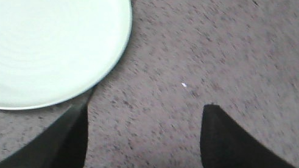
| fingertip-to-plate at [32, 17] distance | 195 mm |
